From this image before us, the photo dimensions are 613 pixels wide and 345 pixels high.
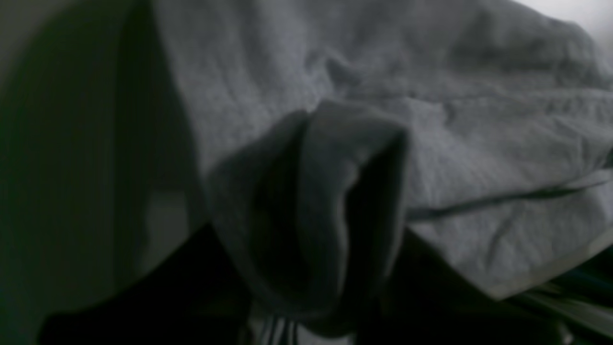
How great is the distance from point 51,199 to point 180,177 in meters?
0.05

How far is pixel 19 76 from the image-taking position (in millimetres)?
89

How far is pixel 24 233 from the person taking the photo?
0.09 meters

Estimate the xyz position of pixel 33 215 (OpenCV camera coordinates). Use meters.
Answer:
(-0.103, 0.015, 0.095)

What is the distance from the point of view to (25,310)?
9.7 cm

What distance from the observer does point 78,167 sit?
0.10 m

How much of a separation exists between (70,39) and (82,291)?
9.6cm

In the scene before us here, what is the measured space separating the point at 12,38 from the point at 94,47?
0.02 metres

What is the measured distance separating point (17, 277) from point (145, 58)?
0.10 m

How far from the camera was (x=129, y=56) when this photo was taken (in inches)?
3.76

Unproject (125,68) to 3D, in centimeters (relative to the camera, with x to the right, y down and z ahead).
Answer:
(-6.9, -4.0, 9.6)

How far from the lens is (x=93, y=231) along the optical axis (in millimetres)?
101

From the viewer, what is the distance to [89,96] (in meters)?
0.10

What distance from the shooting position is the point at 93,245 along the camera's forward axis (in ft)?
0.33

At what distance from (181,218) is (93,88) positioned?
2.28 inches

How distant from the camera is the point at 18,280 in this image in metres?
0.10

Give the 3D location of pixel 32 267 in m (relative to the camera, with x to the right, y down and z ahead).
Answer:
(-0.106, 0.035, 0.097)

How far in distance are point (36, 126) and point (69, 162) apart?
0.62 inches
